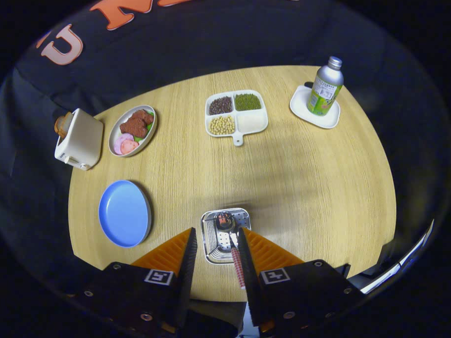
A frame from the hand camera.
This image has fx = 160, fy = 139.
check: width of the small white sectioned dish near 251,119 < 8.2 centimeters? no
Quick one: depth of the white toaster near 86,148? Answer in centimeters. ~40.5 centimeters
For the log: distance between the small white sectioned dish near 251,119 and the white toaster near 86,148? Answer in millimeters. ~516 millimeters
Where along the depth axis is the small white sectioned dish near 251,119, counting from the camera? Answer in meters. ~0.358 meters
